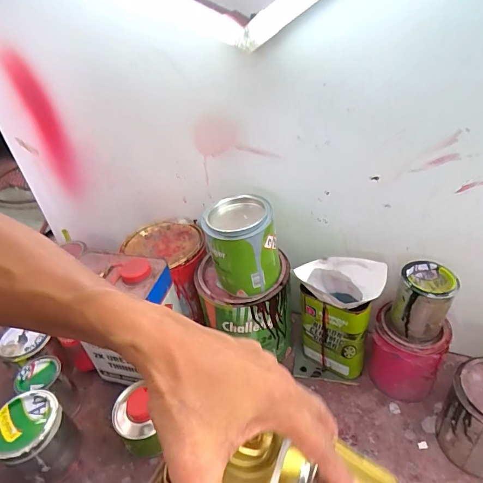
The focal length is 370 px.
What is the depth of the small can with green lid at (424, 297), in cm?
55.7
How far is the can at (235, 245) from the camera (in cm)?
59.0
